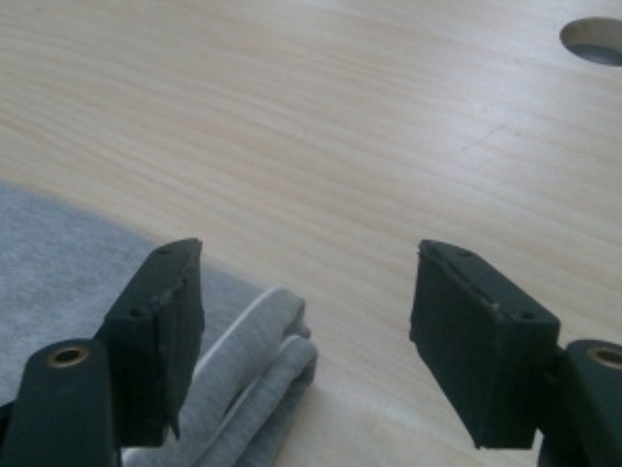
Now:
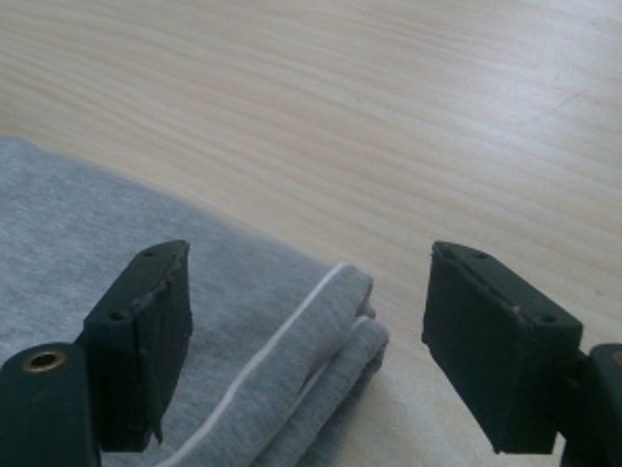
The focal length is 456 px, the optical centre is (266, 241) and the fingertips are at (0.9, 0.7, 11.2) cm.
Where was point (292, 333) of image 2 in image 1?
[221, 352]
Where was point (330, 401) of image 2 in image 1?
[259, 414]
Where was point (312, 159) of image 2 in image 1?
[259, 187]
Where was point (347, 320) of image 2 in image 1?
[274, 339]
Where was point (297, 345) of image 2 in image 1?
[224, 363]
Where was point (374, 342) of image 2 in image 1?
[302, 360]
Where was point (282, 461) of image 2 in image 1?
out of view
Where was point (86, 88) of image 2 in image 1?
[48, 120]
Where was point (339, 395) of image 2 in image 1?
[267, 408]
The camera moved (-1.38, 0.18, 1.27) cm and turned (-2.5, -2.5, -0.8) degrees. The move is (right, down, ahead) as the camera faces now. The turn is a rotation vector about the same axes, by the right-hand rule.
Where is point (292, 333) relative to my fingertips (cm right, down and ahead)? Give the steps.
In image 1: (221, 352)
Lens distortion: small
Without the rotation = (221, 352) rotated by (2.5, 2.5, 0.8) degrees = (240, 330)
Parallax in x = 240 − 292 = -52 px
Pixels from centre = 240 − 266 = -26 px
Depth = (focal length × move right − pixels from centre × move ahead) / parallax = (456 × (-1.38) − (-26) × 1.27) / (-52) = (-629.28 − (-33.02)) / (-52) = -596.26 / (-52) = 11.5 cm
Right of the camera = (x − centre x) × depth / focal length = (292 − 266) × 11.5 / 456 = 0.7 cm
Down from the camera = (y − centre y) × depth / focal length = (333 − 241) × 11.5 / 456 = 2.3 cm
Offset = (right, down, depth) − fingertips = (0.7, 2.3, 11.5) − (0.9, 0.7, 11.2) = (-0.2, 1.6, 0.3) cm
Between the fingers? maybe
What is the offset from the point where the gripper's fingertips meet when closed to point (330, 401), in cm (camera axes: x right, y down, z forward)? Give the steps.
In image 1: (259, 414)
Lens distortion: small
Without the rotation = (259, 414) rotated by (2.5, 2.5, 0.8) degrees = (277, 392)
Parallax in x = 277 − 330 = -53 px
Pixels from centre = 277 − 266 = 11 px
Depth = (focal length × move right − pixels from centre × move ahead) / parallax = (456 × (-1.38) − 11 × 1.27) / (-53) = (-629.28 − 13.97) / (-53) = -643.25 / (-53) = 12.1 cm
Right of the camera = (x − centre x) × depth / focal length = (330 − 266) × 12.1 / 456 = 1.7 cm
Down from the camera = (y − centre y) × depth / focal length = (401 − 241) × 12.1 / 456 = 4.2 cm
Offset = (right, down, depth) − fingertips = (1.7, 4.2, 12.1) − (0.9, 0.7, 11.2) = (0.8, 3.5, 0.9) cm
Between the fingers? no
